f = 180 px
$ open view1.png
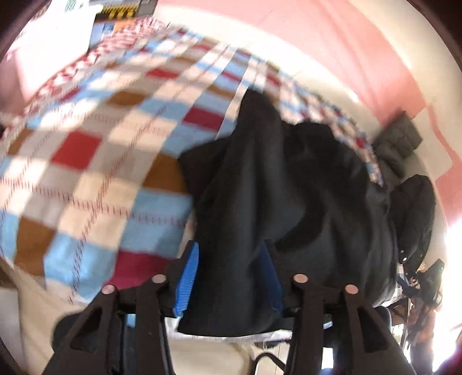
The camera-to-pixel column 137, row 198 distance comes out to 197 millimetres.
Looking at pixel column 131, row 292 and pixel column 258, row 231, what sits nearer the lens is pixel column 131, row 292.
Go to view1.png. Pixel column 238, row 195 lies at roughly 179 millimetres from the camera.
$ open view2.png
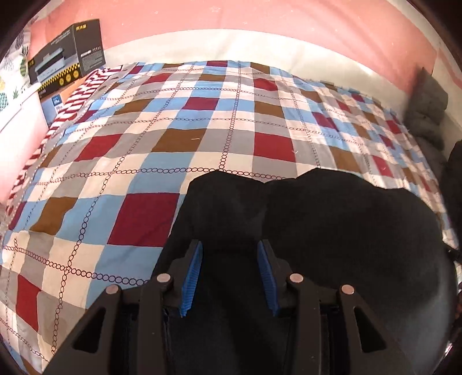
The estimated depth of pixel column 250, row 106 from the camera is 362 millimetres.
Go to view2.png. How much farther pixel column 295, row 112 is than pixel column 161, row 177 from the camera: 156 millimetres.
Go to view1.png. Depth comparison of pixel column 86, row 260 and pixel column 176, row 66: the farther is pixel column 176, row 66.
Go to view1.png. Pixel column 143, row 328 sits 44 millimetres from the camera.
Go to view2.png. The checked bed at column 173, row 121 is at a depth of 303 millimetres.
